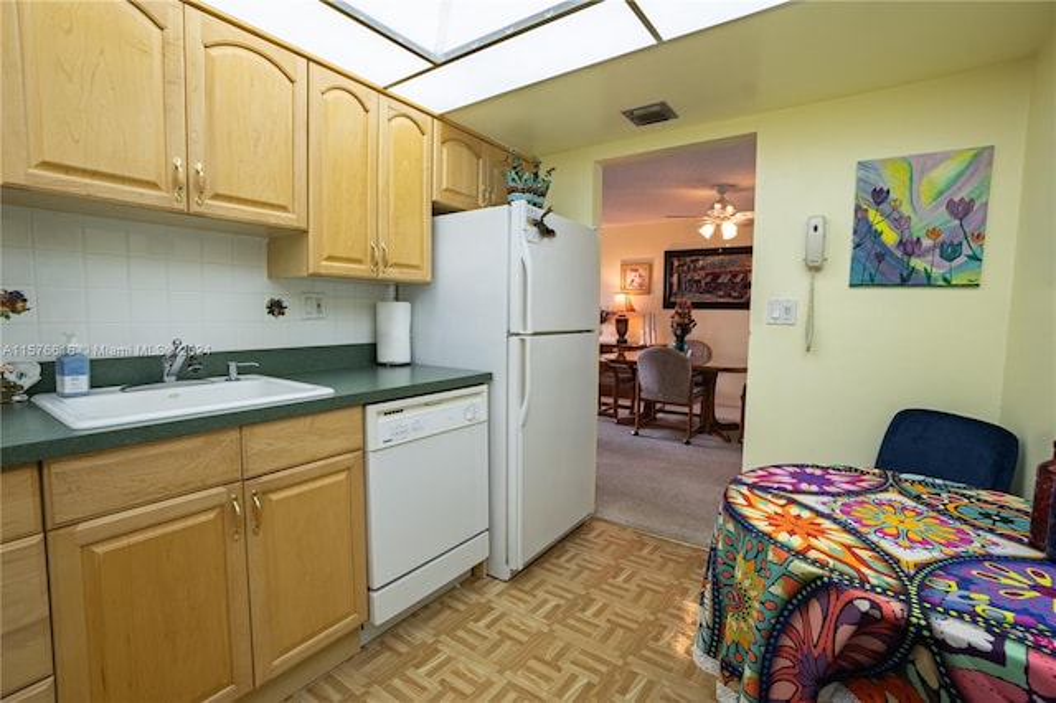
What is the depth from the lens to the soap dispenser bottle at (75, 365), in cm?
138.1
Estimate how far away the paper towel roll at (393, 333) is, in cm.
221.1
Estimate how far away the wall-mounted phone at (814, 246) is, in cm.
206.4
